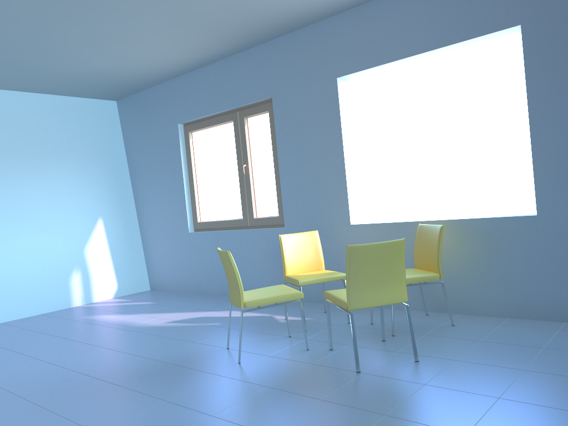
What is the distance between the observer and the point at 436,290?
3.78 m

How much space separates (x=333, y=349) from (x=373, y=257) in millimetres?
787

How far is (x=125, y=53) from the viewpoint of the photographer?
15.2ft

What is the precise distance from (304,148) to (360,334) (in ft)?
6.01

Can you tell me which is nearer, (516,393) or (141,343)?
(516,393)

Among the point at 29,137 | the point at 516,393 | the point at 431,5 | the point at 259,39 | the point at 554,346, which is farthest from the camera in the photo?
the point at 29,137

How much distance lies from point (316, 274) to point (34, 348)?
2319 mm

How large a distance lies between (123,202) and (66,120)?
3.91ft

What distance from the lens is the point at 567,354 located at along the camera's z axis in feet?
8.70

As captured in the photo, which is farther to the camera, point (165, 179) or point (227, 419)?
point (165, 179)

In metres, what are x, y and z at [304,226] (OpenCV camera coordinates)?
(0.19, 0.13, 4.58)

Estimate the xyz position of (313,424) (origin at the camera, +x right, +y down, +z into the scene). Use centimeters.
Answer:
(13, 91, 212)

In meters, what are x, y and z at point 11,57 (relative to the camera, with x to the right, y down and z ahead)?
(-2.46, -1.40, 4.44)

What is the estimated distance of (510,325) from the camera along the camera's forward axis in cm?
327

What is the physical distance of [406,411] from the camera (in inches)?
84.9

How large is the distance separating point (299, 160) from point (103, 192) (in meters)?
2.85

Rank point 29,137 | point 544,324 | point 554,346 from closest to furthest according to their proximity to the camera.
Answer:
point 554,346, point 544,324, point 29,137

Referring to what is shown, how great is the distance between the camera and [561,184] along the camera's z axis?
3.17 meters

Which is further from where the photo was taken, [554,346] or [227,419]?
[554,346]

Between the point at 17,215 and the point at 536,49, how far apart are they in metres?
5.11

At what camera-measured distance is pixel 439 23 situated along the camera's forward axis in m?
3.60

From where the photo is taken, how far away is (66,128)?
5908 mm

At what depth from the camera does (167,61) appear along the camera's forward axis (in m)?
5.02
